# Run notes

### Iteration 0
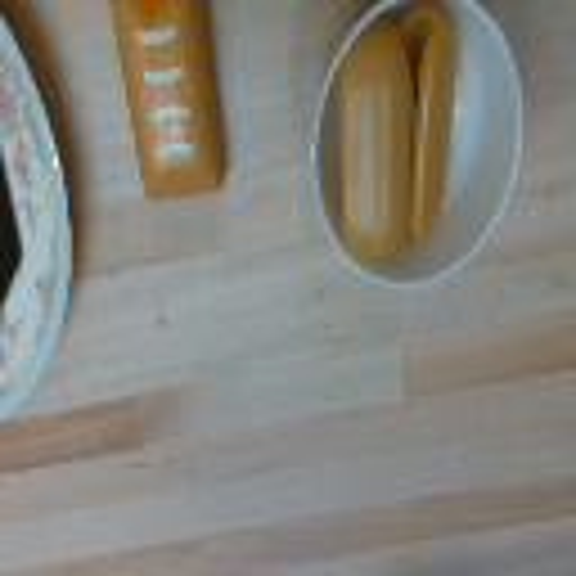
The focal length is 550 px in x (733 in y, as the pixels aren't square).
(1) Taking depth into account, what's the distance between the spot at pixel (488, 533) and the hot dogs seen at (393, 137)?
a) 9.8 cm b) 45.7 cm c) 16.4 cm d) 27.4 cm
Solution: d) 27.4 cm
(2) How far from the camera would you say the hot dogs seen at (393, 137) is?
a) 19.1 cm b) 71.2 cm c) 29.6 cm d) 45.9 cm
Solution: c) 29.6 cm
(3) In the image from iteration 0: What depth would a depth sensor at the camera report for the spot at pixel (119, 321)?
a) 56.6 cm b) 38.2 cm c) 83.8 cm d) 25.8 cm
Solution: b) 38.2 cm

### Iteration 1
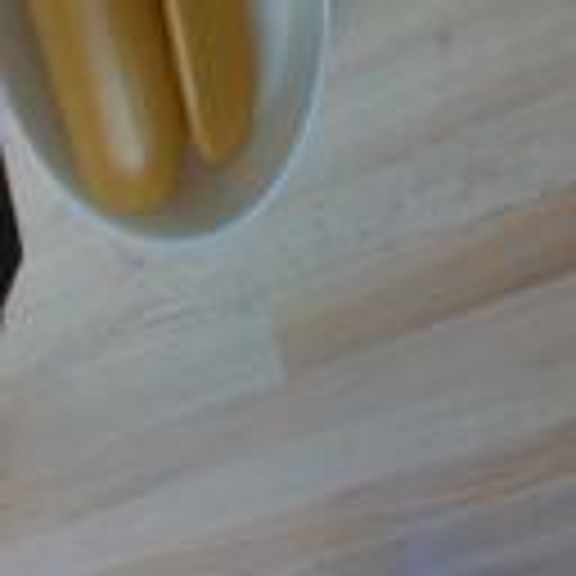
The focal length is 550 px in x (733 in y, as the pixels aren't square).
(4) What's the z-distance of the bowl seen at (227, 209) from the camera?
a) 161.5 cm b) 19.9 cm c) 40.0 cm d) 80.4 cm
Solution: b) 19.9 cm
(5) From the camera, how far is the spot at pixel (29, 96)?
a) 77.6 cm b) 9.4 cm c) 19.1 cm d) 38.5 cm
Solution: c) 19.1 cm
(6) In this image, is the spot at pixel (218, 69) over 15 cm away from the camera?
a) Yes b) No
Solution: a) Yes

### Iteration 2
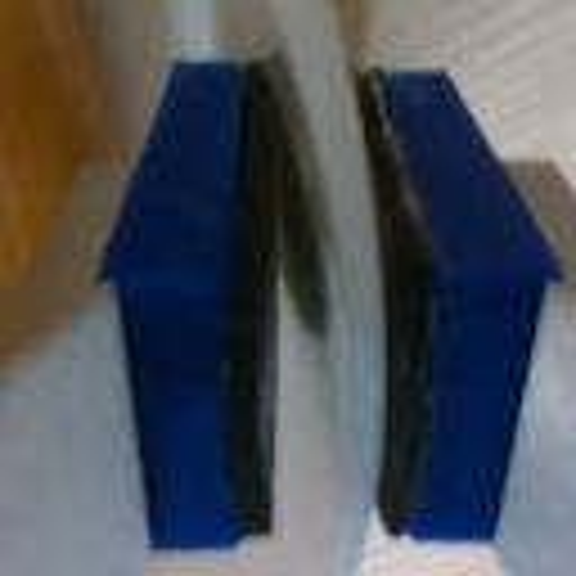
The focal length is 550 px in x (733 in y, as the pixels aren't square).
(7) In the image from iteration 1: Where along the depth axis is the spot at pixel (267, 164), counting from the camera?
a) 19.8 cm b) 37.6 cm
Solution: a) 19.8 cm
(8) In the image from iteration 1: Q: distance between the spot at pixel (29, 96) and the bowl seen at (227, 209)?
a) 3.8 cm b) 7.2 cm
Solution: b) 7.2 cm
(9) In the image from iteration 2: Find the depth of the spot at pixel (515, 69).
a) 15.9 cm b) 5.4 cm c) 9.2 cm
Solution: c) 9.2 cm
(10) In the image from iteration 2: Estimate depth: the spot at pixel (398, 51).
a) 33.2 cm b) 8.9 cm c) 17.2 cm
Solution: b) 8.9 cm
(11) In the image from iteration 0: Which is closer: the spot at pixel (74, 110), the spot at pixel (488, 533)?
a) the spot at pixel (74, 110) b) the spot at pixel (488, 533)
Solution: a) the spot at pixel (74, 110)
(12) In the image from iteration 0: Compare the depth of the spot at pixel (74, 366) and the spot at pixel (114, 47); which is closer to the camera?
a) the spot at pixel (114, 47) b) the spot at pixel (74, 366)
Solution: a) the spot at pixel (114, 47)
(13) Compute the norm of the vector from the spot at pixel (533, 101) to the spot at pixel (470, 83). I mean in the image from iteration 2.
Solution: 1.1 cm
